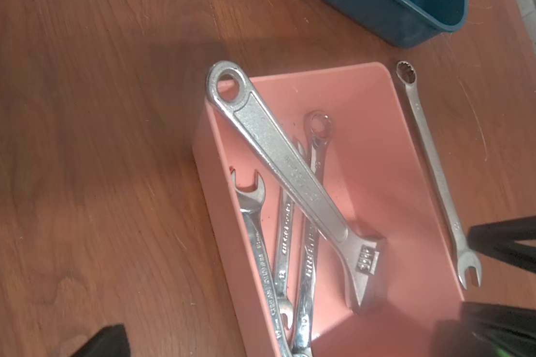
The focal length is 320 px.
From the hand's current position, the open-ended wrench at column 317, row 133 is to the right.
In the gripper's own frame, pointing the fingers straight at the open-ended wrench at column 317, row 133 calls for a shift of 3.1 cm right and 4.9 cm down.
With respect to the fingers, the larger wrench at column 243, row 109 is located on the left.
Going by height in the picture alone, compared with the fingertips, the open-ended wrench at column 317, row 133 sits higher.
